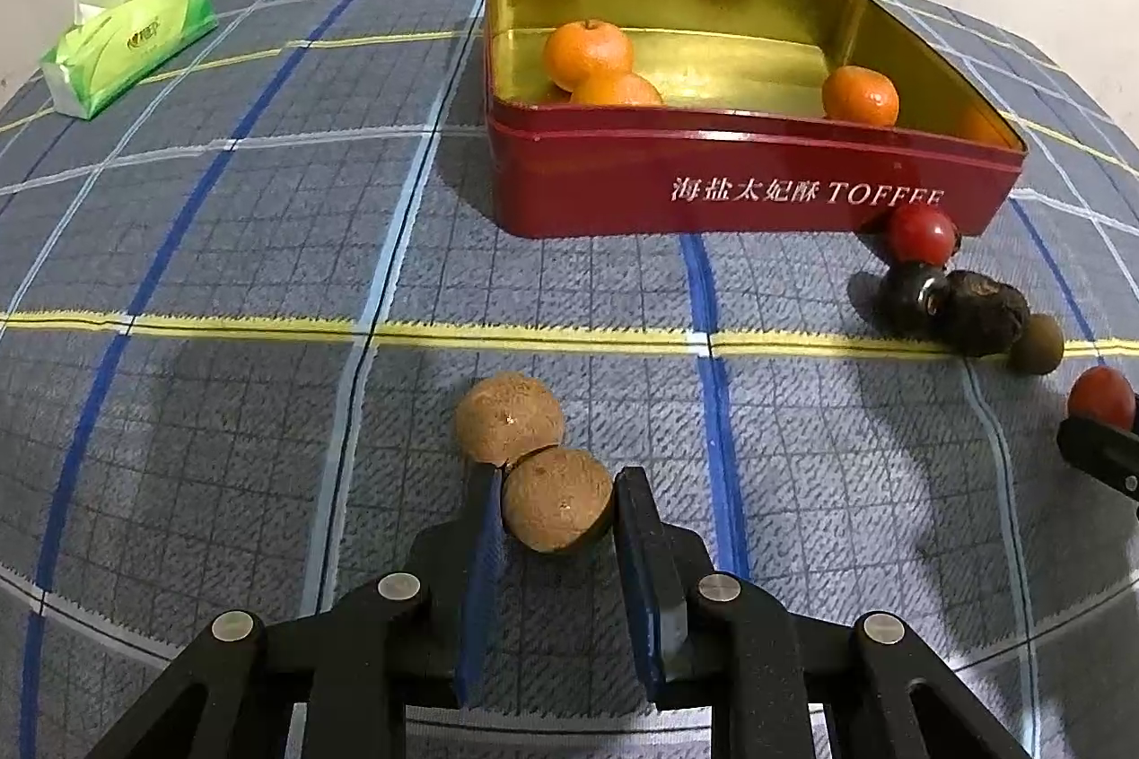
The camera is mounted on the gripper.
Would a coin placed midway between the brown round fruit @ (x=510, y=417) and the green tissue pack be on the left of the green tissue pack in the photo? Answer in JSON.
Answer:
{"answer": "no"}
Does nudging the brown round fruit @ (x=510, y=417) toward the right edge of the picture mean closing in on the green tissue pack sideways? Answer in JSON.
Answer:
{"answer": "no"}
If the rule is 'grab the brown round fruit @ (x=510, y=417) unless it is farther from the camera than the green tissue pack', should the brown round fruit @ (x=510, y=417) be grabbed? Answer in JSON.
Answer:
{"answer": "yes"}
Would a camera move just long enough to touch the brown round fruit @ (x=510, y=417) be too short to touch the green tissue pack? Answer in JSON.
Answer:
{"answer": "yes"}
